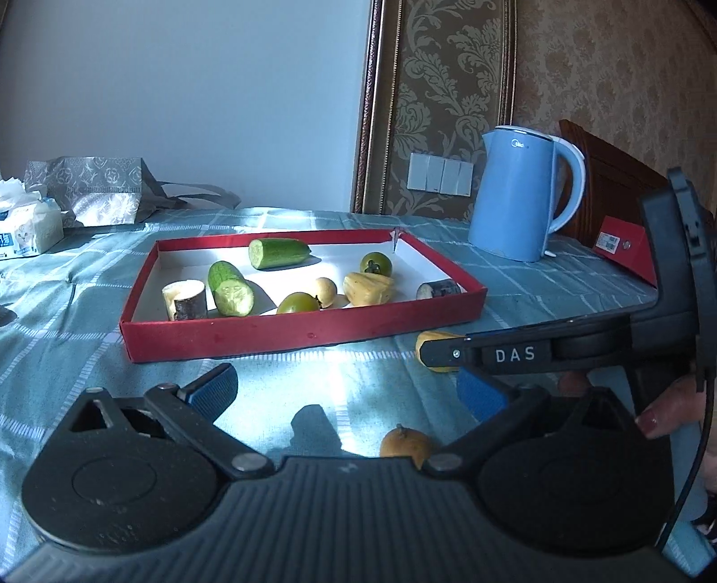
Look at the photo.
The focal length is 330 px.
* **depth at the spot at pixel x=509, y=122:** 0.736 meters
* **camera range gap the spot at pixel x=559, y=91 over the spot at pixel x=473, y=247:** 0.206 meters
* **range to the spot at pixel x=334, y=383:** 0.217 meters
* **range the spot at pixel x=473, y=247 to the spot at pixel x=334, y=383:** 0.432 meters
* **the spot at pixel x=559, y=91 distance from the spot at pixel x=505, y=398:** 1.115 meters
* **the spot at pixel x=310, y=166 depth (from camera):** 0.754 meters
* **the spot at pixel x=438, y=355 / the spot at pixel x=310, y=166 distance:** 0.652 meters
